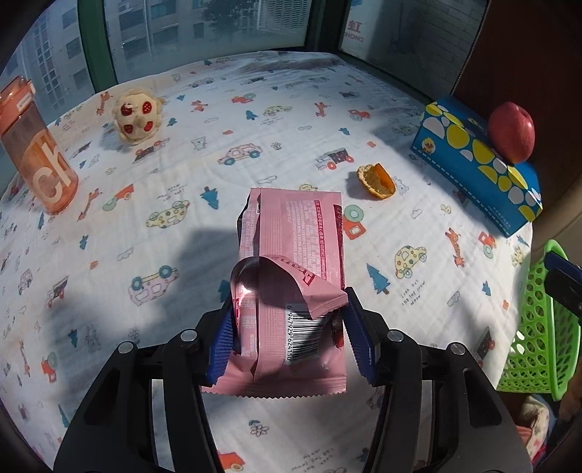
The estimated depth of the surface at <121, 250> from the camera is 18 centimeters.
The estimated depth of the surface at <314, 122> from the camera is 30 centimeters.
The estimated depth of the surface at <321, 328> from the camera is 11 centimeters.
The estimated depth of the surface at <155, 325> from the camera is 15 centimeters.
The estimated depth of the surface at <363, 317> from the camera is 9 centimeters.
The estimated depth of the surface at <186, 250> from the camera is 19 centimeters.
